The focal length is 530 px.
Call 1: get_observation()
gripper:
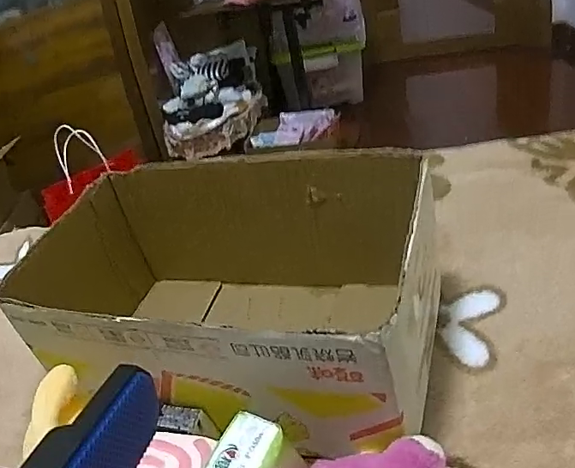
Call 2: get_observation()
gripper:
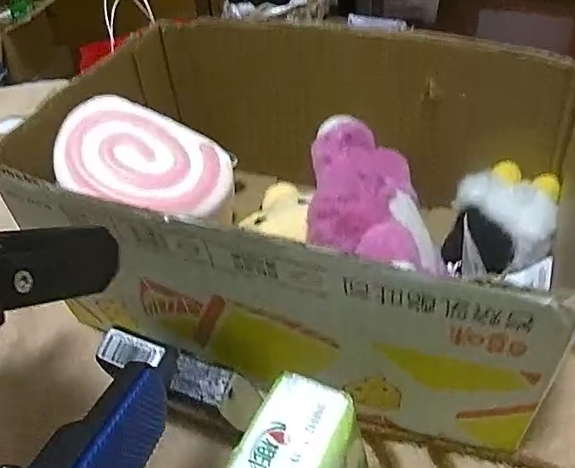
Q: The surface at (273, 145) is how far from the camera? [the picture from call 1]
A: 132.8 centimetres
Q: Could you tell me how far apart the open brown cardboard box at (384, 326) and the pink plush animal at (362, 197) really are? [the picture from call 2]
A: 6.7 centimetres
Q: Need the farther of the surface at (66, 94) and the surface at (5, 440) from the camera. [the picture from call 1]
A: the surface at (66, 94)
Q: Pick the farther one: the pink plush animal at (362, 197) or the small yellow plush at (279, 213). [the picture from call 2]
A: the small yellow plush
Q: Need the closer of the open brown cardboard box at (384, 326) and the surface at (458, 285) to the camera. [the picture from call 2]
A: the surface at (458, 285)
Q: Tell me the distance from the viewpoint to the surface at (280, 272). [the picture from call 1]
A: 39.4 centimetres
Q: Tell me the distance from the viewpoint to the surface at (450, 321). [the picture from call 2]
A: 14.5 centimetres
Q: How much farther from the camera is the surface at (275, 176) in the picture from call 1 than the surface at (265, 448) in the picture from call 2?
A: 20.1 centimetres
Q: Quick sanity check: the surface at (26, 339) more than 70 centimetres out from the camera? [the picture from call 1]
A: nope
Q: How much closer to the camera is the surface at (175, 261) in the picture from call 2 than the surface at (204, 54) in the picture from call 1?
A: 129.5 centimetres
